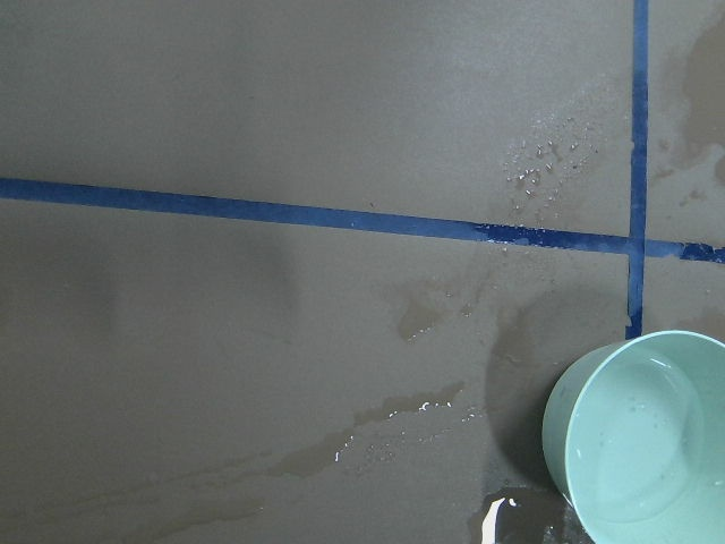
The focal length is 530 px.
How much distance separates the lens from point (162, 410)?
0.26 meters

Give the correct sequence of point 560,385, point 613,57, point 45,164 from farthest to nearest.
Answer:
1. point 613,57
2. point 560,385
3. point 45,164

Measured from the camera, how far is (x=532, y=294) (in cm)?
29.5

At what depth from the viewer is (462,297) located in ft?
0.94

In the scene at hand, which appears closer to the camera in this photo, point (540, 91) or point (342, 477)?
point (342, 477)

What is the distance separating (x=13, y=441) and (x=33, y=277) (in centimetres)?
7.8

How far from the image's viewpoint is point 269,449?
0.27 metres

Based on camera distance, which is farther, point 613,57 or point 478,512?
point 613,57

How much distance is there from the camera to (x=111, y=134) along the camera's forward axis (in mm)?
259

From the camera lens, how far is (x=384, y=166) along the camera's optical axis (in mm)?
283

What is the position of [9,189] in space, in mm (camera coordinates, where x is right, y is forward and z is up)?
(-169, 250, 41)

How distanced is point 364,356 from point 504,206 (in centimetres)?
11.4

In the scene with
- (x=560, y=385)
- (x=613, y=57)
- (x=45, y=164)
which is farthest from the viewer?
(x=613, y=57)

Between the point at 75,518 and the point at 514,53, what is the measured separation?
0.33 meters

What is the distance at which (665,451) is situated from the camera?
29.6cm

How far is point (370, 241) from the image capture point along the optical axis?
0.920 ft

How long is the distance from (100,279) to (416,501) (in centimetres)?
19.7

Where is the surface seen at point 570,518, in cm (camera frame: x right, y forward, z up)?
(11.6, 29.4, -13.6)

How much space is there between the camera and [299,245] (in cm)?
27.4

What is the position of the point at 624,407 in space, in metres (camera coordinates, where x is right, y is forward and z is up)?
(0.146, 0.294, -0.074)

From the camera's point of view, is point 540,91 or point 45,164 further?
point 540,91

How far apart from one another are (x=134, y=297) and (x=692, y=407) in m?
0.31

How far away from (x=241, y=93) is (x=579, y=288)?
21.3 centimetres
